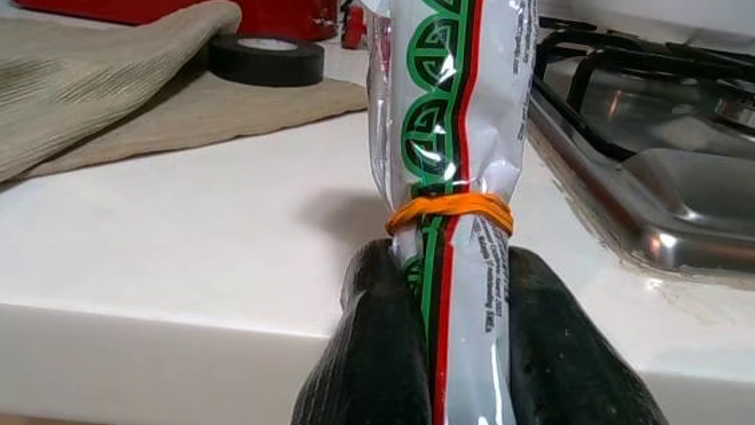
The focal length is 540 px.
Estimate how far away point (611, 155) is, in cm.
24.6
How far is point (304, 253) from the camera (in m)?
0.16
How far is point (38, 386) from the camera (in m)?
0.13
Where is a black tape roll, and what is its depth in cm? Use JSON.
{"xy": [261, 60], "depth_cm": 31.2}
